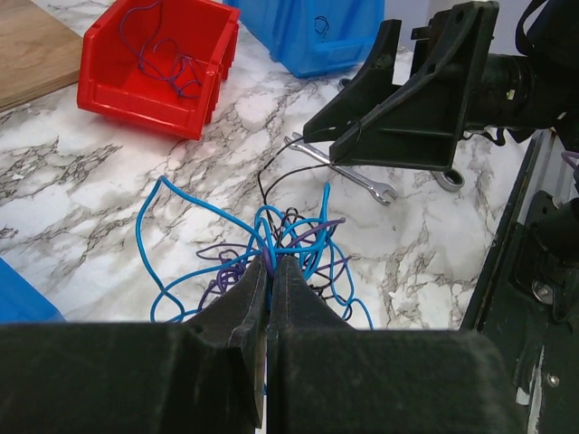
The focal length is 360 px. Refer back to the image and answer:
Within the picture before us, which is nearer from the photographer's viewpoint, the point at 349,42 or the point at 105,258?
the point at 105,258

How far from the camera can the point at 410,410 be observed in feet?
0.097

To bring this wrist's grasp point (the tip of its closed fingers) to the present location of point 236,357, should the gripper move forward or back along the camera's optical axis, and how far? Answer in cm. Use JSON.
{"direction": "back", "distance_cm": 10.4}

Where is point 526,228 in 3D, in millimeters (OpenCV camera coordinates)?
(301, 9, 449)

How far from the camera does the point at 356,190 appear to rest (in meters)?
0.414

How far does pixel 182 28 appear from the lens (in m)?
0.434

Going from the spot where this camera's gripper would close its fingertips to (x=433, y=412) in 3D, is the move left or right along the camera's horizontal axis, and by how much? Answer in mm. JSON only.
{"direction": "right", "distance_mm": 18}

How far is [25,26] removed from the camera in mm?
398

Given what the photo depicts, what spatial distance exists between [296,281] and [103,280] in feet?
0.746

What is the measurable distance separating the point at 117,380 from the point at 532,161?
0.673 metres

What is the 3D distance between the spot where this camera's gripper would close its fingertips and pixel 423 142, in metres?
0.150

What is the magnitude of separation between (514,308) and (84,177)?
1.491 ft

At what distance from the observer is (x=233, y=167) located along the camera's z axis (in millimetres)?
381

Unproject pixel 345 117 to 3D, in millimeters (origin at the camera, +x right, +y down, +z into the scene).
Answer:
(46, -90, 306)

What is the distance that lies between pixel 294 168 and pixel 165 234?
0.536ft

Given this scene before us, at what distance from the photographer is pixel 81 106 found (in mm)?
335

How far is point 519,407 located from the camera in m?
0.315

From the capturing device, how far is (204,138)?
39.4 centimetres

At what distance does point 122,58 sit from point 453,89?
0.345 meters

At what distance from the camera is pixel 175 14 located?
0.421m

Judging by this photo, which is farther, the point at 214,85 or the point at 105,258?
the point at 214,85

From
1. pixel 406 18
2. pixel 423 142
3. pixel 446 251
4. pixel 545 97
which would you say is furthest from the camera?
pixel 406 18

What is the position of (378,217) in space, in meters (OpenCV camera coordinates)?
(0.097, -0.004, 0.399)

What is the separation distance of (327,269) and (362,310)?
0.049 m

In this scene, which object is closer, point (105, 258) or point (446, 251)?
point (105, 258)

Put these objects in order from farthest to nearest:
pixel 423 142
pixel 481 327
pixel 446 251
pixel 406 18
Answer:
pixel 406 18 > pixel 446 251 > pixel 481 327 > pixel 423 142

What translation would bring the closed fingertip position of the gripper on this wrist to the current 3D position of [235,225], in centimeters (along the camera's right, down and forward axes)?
(-4.8, -1.5, 19.1)
